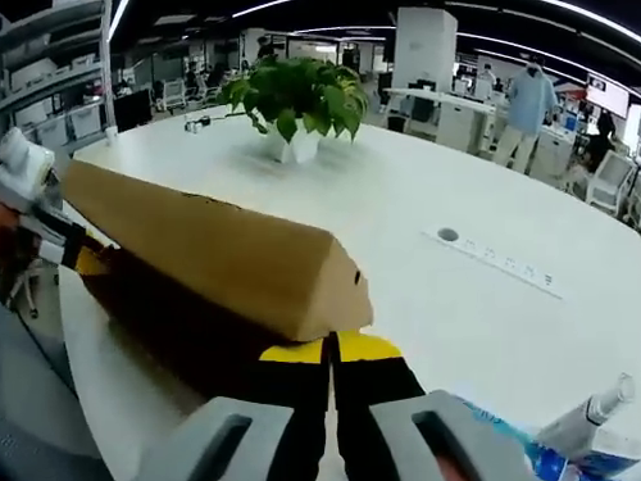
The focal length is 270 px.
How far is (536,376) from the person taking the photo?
0.218 m

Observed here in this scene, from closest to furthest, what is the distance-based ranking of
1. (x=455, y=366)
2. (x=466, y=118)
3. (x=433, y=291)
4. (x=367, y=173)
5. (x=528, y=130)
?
(x=455, y=366) < (x=433, y=291) < (x=367, y=173) < (x=528, y=130) < (x=466, y=118)

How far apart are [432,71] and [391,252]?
532.4 cm

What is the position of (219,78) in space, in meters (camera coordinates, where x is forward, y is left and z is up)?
(4.841, 2.253, 3.461)

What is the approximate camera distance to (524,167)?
203.2 centimetres

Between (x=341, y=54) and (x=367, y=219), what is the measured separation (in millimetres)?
6379

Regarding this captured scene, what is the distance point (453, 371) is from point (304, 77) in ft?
1.994

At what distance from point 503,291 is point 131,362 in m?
0.507

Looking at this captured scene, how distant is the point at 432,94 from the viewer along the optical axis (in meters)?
3.039

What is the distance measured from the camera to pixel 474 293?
0.339 meters

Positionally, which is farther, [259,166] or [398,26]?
[398,26]

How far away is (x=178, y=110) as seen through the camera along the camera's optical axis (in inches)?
165.05

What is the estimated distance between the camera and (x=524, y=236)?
444 millimetres

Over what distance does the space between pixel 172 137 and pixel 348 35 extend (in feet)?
19.856

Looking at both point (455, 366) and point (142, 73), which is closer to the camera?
point (455, 366)

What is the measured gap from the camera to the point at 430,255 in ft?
1.339

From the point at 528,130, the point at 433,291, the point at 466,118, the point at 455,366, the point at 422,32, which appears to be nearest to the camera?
the point at 455,366

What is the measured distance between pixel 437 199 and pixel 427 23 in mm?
5355

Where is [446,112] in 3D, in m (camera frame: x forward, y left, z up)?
(2.582, -1.439, 1.436)

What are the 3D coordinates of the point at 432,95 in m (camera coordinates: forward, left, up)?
(2.849, -1.420, 1.811)

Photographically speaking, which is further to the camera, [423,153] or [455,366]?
[423,153]

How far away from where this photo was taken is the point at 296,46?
5.059m

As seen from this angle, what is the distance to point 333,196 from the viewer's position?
1.825 ft
